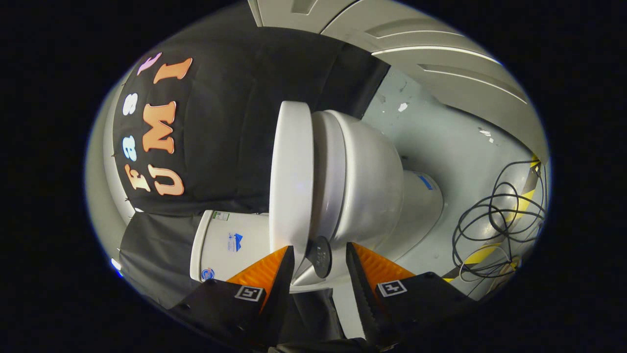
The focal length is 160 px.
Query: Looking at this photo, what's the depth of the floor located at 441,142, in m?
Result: 0.388
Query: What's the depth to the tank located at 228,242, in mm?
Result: 458
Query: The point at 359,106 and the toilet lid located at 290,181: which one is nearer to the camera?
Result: toilet lid located at 290,181
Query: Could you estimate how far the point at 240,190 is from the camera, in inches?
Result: 46.6
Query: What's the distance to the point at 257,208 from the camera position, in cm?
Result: 133.3
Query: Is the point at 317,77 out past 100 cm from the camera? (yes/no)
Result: no
